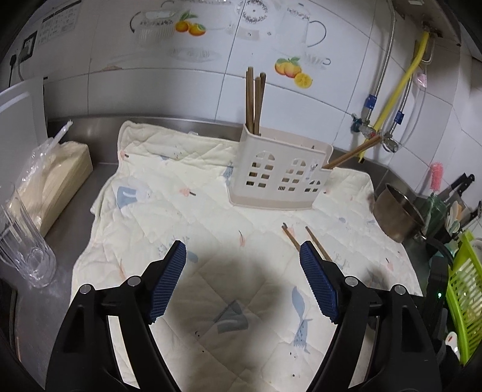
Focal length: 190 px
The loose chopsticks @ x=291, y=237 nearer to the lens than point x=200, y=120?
Yes.

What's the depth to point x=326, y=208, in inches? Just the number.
16.8

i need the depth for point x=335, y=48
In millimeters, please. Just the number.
299

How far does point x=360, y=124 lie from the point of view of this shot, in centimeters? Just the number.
42.4

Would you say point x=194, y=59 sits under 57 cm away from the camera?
Yes.

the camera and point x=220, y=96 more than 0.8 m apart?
No.

